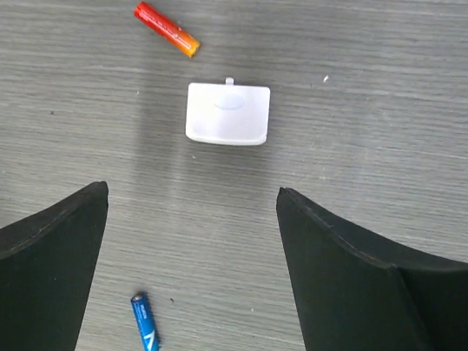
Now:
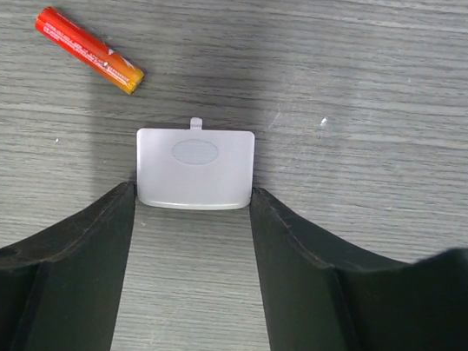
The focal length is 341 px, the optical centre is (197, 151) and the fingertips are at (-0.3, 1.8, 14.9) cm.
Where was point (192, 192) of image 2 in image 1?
[225, 130]
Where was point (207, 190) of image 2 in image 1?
[236, 129]
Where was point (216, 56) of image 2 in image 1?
[249, 33]
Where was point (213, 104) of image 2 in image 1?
[246, 67]
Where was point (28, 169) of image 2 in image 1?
[115, 114]
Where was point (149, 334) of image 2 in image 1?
[193, 253]
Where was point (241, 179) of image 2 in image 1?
[260, 121]
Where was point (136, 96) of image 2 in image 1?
[194, 60]
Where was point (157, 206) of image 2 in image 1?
[202, 141]
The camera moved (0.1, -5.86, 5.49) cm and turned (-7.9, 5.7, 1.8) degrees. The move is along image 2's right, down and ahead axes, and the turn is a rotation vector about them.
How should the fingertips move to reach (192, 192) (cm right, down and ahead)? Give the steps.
Match in image 1: (225, 130)
Lens distortion: small
Without the rotation = (225, 130) rotated by (7.9, -5.7, -1.8) degrees = (190, 82)
Shift in y = 82 - 192 = -110 px
Pixels from centre = 82 - 151 = -69 px
Depth = (focal length * move down - pixels from centre * move ahead) / shift = (341 * (-5.86) - (-69) * 5.49) / (-110) = (-1998.26 - (-378.81)) / (-110) = -1619.45 / (-110) = 14.7 cm
Right of the camera = (x - centre x) * depth / focal length = (192 - 197) * 14.7 / 341 = -0.2 cm
Down from the camera = (y - centre y) * depth / focal length = (192 - 151) * 14.7 / 341 = 1.8 cm
From the fingertips = (right, down, depth) - fingertips = (-0.2, 1.8, 14.7) - (-0.3, 1.8, 14.9) = (0.1, 0.0, -0.2) cm
Would the fingertips close on that exact spot? yes
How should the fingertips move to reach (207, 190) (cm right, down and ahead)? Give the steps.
Match in image 1: (236, 129)
Lens distortion: small
Without the rotation = (236, 129) rotated by (7.9, -5.7, -1.8) degrees = (201, 81)
Shift in y = 81 - 190 = -109 px
Pixels from centre = 81 - 151 = -70 px
Depth = (focal length * move down - pixels from centre * move ahead) / shift = (341 * (-5.86) - (-70) * 5.49) / (-109) = (-1998.26 - (-384.3)) / (-109) = -1613.96 / (-109) = 14.8 cm
Right of the camera = (x - centre x) * depth / focal length = (207 - 197) * 14.8 / 341 = 0.4 cm
Down from the camera = (y - centre y) * depth / focal length = (190 - 151) * 14.8 / 341 = 1.7 cm
From the fingertips = (right, down, depth) - fingertips = (0.4, 1.7, 14.8) - (-0.3, 1.8, 14.9) = (0.7, -0.1, -0.1) cm
Would the fingertips close on that exact spot? yes
